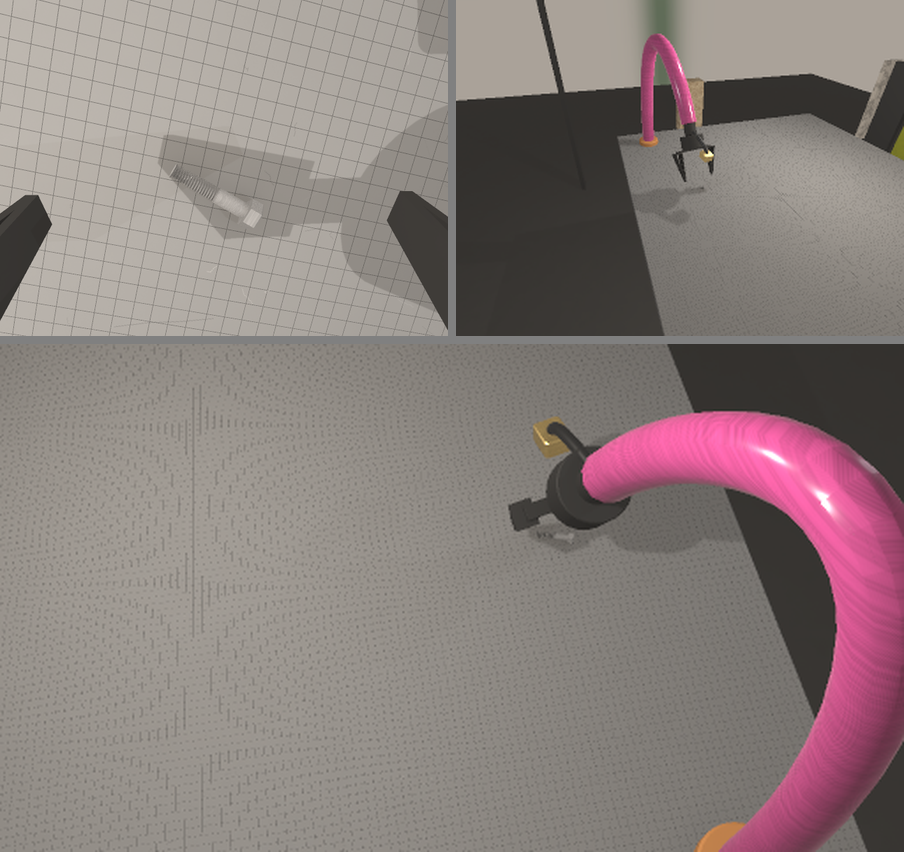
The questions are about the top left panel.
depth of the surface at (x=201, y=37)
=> 13.4 cm
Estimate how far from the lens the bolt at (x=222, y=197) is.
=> 13.5 cm
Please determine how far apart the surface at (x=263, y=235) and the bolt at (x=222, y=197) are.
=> 3.3 cm
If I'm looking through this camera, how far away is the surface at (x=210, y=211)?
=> 14.6 cm
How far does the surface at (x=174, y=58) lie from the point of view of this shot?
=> 13.5 cm
